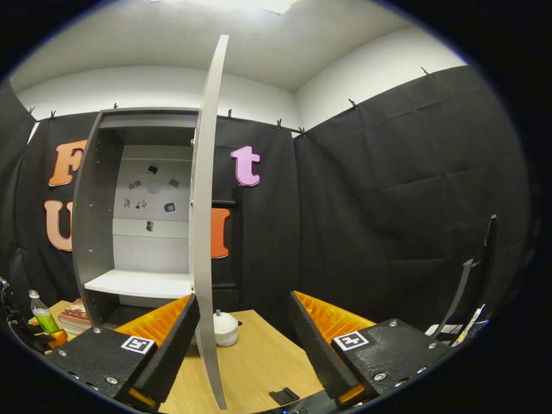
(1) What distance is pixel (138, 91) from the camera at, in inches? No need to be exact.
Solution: 48
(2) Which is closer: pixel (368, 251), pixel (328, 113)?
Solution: pixel (368, 251)
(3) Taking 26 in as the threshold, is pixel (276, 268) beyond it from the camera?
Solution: yes
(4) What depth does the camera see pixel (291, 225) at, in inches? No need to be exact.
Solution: 48
